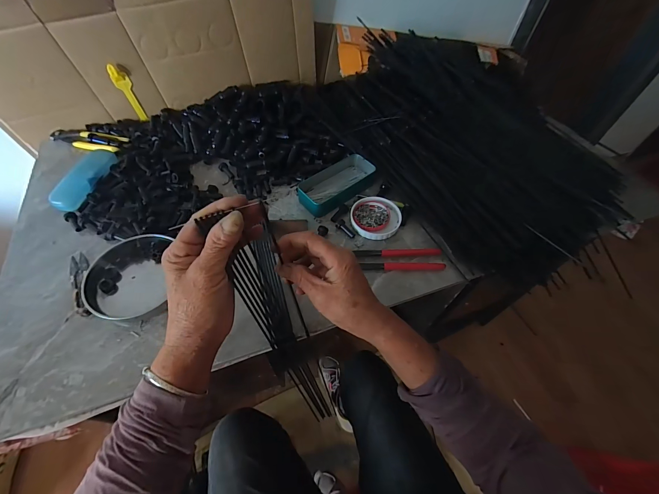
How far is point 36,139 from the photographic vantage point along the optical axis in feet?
2.17

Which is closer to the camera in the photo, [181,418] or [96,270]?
[181,418]

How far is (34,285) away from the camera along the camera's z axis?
449 mm

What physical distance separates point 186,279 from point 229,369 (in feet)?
3.09

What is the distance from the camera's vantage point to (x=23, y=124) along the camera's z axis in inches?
25.07

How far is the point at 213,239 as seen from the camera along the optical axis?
0.26 meters

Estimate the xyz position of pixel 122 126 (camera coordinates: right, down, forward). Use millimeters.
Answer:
(-475, -277, 679)

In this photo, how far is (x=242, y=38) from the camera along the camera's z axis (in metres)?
0.64

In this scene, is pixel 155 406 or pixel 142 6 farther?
pixel 142 6

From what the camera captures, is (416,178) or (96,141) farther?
(96,141)

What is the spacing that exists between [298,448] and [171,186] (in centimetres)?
93.5

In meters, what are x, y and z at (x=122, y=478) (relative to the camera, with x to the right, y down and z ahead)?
(-0.150, 0.169, 0.215)

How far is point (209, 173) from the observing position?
0.61m

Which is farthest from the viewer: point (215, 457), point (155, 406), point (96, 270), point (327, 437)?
point (327, 437)

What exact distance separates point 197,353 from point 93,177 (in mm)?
509

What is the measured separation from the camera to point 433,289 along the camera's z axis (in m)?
0.47

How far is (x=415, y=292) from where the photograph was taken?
462 millimetres

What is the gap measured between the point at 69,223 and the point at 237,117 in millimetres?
380

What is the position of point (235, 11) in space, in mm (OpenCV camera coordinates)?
(-190, -475, 596)

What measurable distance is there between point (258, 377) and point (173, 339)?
932 mm

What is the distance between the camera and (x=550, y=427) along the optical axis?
1.04m

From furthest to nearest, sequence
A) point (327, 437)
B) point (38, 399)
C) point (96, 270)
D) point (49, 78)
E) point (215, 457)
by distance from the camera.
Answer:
point (327, 437) → point (49, 78) → point (215, 457) → point (96, 270) → point (38, 399)

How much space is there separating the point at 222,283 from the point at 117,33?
2.082ft
